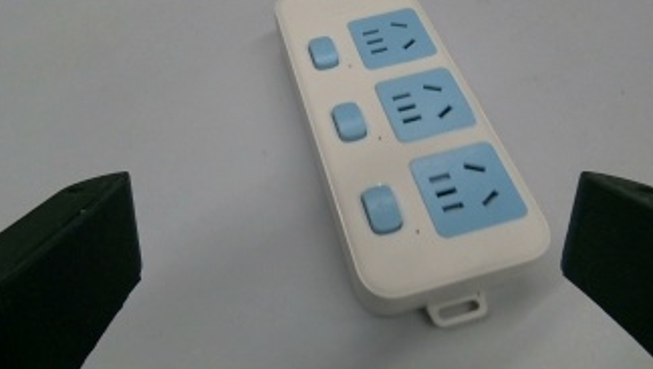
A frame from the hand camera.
Find the depth of the power strip at (416, 142). Measure in centimeters.
=> approx. 17.6 cm
How far does the spot at pixel (416, 273) sit from the spot at pixel (71, 257)? Measure in centimeters.
=> approx. 10.9 cm
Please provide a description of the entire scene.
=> A white power strip with three light blue socket panels and three matching blue switches lies on a plain, pale grey surface. A small loop extends from its nearer end. Two dark gripper fingers are partly visible at the left and right edges of the photo.
Find the difference in distance from the camera, the spot at pixel (385, 323) versus the spot at pixel (71, 257). Measure in centimeters.
=> approx. 10.1 cm
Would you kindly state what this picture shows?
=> The picture shows a white and light blue power strip on a pale surface, viewed between two dark gripper fingers.
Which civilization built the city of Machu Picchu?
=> Machu Picchu was built by the Inca civilization.
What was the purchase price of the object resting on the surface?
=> The photo cannot show that.
Any idea how far the power strip at (416, 142) is from the spot at pixel (385, 323)? Measure in centimeters.
=> approx. 7.2 cm
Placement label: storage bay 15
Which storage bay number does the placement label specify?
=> Storage bay 15
